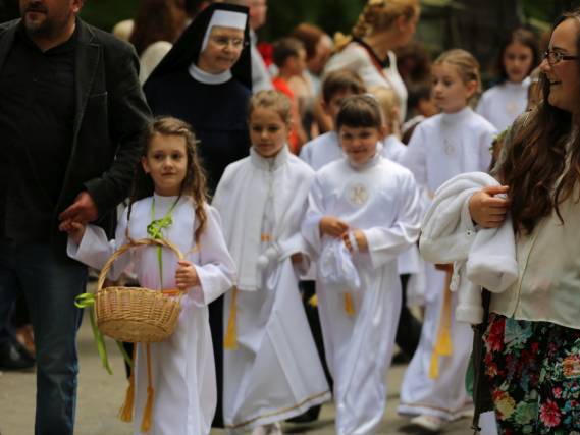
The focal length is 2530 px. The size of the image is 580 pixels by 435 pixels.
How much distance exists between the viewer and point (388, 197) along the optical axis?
13937mm

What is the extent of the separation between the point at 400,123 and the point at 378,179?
405cm

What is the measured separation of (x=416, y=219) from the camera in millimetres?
14086

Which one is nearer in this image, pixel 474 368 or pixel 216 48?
pixel 474 368

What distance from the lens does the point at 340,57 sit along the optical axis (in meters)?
18.4

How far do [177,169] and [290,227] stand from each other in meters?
2.04

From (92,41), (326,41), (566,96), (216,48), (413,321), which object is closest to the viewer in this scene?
(566,96)

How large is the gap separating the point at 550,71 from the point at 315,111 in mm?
13267

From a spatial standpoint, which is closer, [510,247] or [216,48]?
[510,247]

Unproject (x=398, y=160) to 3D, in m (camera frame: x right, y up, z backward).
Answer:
(0.69, 0.37, -16.23)

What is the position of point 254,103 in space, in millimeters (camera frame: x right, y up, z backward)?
(-199, 638, -14109)

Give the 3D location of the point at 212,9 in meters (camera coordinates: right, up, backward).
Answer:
(-0.45, 1.21, -14.71)

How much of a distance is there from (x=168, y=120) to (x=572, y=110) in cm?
395

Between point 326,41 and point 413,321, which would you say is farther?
point 326,41

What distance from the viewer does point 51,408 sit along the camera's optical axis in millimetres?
10937

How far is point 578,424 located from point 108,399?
7766 millimetres

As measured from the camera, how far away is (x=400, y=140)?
17436 millimetres

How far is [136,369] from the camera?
476 inches

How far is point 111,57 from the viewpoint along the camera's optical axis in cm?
1139

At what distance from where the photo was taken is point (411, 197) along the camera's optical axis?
14.1 m

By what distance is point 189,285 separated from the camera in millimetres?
11748

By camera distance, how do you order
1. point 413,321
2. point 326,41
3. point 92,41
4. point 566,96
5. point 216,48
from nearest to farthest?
1. point 566,96
2. point 92,41
3. point 216,48
4. point 413,321
5. point 326,41

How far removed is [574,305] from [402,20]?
33.1ft
